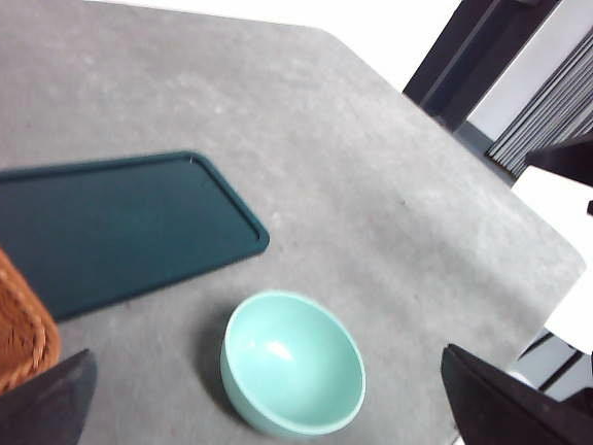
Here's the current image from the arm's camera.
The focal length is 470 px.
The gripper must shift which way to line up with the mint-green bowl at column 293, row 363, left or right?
I'm going with right.
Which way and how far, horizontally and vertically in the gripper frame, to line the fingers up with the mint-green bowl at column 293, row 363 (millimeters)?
The gripper should go 19 mm to the right and 170 mm down.
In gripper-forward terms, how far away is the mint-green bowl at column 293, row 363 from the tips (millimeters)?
Close to 247 mm.
